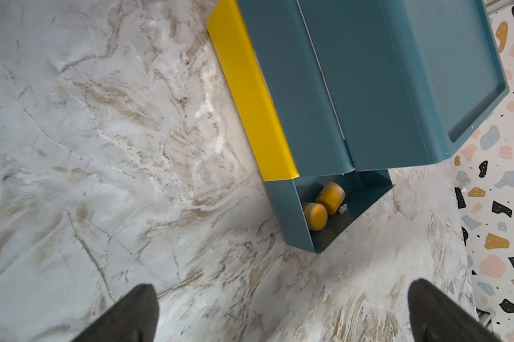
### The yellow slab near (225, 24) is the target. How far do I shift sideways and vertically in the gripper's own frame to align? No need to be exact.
left: 6 cm, up: 7 cm

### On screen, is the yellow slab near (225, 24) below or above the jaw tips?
above

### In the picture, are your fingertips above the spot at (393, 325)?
yes

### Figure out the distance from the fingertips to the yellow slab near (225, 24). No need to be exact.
~27 cm

